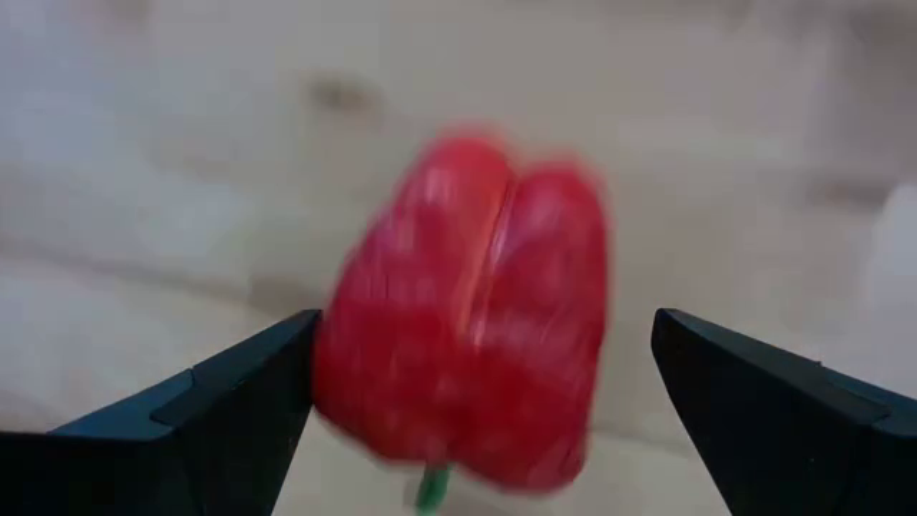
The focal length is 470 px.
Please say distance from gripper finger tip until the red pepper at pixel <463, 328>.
2.1 centimeters
